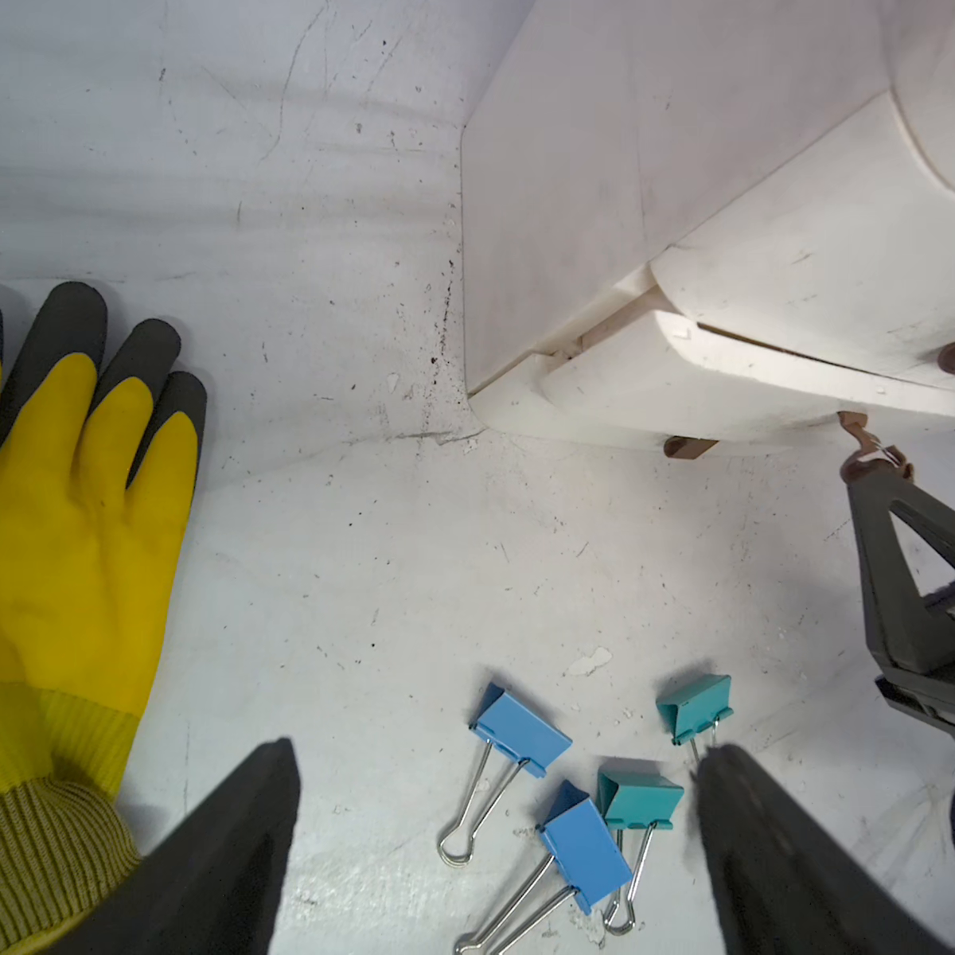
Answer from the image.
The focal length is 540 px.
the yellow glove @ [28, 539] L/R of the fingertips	left
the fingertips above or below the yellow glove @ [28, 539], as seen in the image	below
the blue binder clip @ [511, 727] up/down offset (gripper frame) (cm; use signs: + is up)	-15.4
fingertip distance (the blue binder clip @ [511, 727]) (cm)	20.4
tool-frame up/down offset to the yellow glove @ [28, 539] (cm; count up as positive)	-2.2
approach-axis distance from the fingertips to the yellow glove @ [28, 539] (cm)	10.2
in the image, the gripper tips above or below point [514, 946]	above
